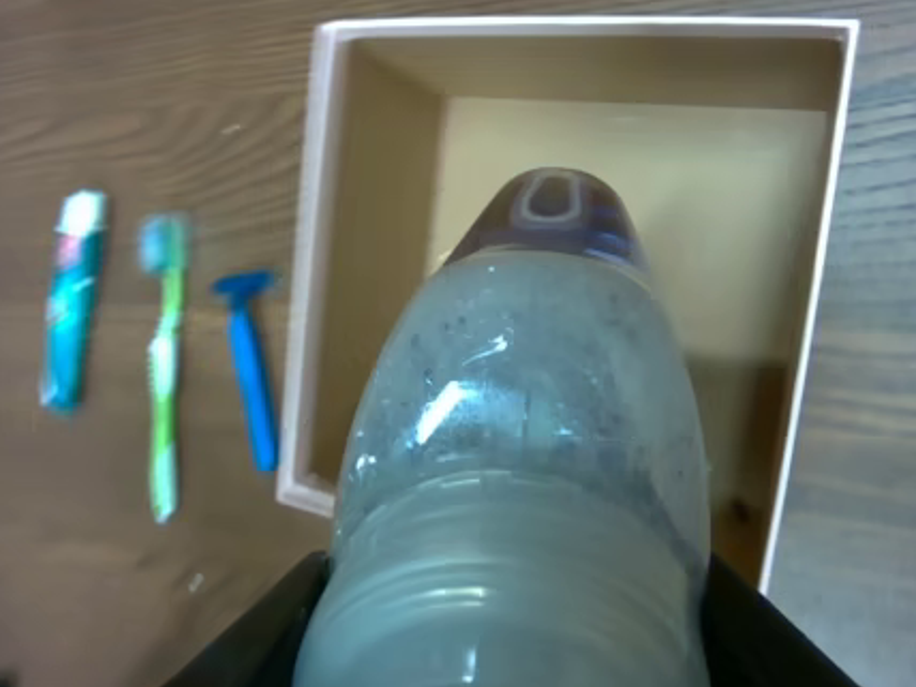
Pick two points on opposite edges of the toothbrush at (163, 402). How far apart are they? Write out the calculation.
Physical size ≈ 19.7 cm
Opposite edges: (163, 215), (163, 523)
Size in the image = 523 − 215 = 308 px
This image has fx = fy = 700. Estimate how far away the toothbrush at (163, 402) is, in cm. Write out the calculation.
Distance from the camera = focal length × physical size / size in the image = 700 × 19.7 / 308 = 44.8 cm
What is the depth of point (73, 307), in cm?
45.4
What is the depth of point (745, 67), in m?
0.272
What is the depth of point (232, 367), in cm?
42.5
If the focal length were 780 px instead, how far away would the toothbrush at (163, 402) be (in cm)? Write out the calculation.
Distance from the camera = focal length × physical size / size in the image = 780 × 19.7 / 308 = 49.9 cm
